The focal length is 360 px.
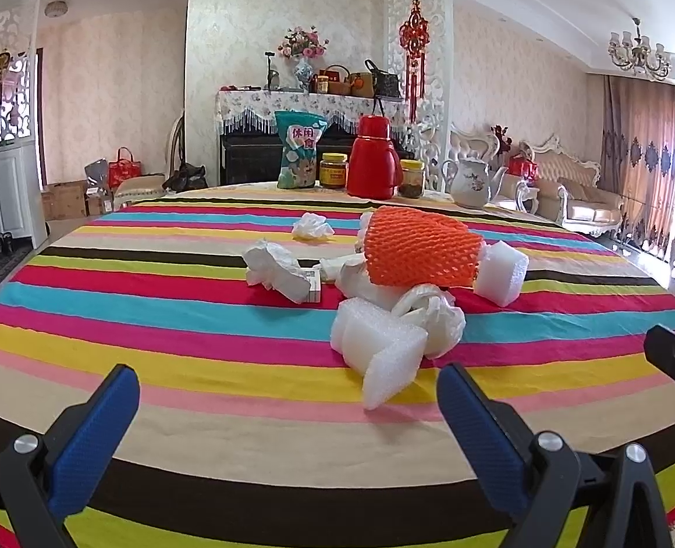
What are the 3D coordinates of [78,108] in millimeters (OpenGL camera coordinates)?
(-2886, 1916, -2983)

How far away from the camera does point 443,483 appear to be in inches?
7.76

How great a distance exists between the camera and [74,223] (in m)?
3.013

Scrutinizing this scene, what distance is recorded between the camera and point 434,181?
2.708 m

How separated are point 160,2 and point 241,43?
5.075 feet

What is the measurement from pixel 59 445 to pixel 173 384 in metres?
0.217

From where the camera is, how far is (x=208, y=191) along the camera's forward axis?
95.2cm

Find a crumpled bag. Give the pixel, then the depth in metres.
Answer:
(433, 312), 0.303 metres

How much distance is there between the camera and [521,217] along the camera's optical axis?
3.132 feet

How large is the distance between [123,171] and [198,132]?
4.868 feet

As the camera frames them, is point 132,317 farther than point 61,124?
No

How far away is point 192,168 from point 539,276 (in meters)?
2.469

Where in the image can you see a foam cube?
(500,274)

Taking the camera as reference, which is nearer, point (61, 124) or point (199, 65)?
point (199, 65)

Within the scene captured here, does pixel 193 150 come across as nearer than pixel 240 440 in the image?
No

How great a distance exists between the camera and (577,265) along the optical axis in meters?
0.619

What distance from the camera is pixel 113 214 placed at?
0.705m

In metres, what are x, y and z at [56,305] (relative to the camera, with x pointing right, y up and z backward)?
(-0.335, -0.041, -0.334)

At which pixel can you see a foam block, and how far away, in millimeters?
(377, 350), 268 millimeters

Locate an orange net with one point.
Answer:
[418, 248]

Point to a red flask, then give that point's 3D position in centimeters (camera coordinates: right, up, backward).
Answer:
(372, 164), at (9.9, 29.6, -94.4)

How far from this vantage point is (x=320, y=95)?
2500mm
